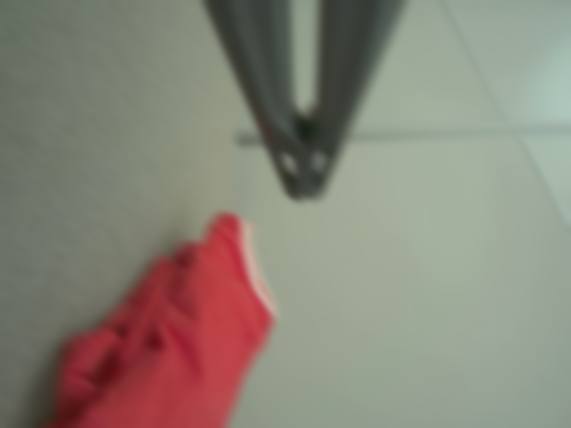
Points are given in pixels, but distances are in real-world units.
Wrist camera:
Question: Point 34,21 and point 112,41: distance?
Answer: Estimated: 50 mm.

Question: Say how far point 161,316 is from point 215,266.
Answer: About 53 mm apart.

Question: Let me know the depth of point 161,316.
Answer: I'd estimate 173 mm.

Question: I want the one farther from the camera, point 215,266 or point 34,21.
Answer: I think point 215,266.

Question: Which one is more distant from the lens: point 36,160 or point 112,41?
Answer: Point 112,41 is farther.

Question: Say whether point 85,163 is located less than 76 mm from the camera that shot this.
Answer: No

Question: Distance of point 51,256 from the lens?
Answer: The depth is 139 mm.

